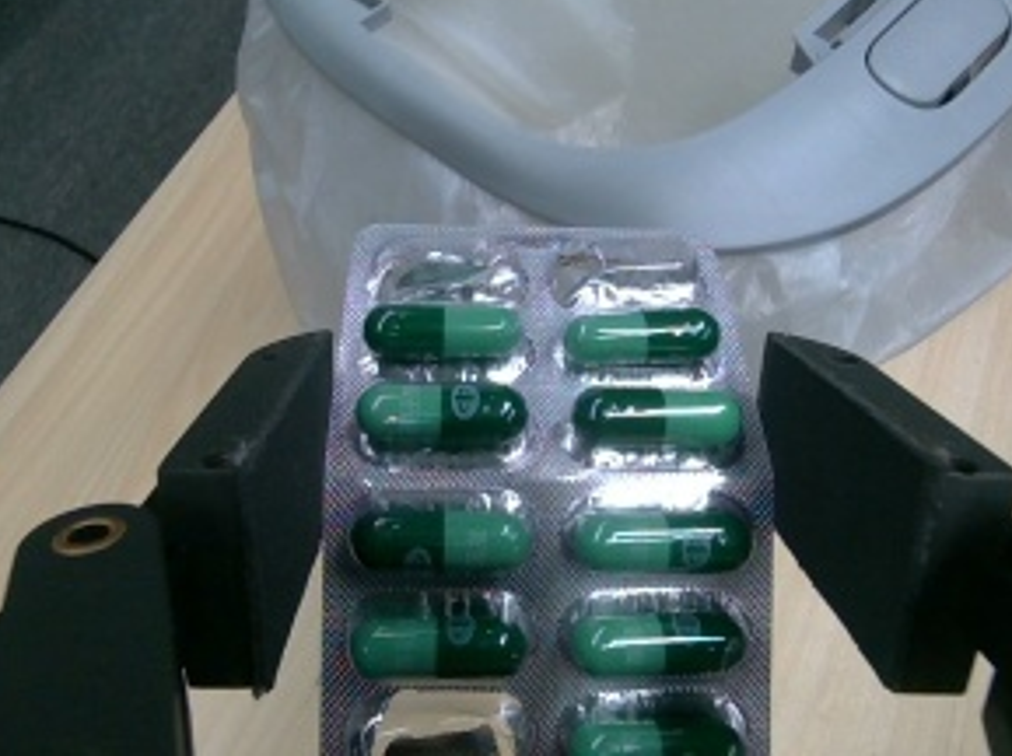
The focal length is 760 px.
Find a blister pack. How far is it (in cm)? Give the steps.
Location: (548, 484)
Opposite edges: (327, 491), (772, 491)
Span in pixels = 772 − 327 = 445 px
Physical span ≈ 4.8 cm
Distance from the camera = focal length × physical span ÷ span in pixels = 760 × 4.8 ÷ 445 = 8.2 cm
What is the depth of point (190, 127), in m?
1.462
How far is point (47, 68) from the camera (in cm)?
158.7
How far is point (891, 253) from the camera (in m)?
0.170
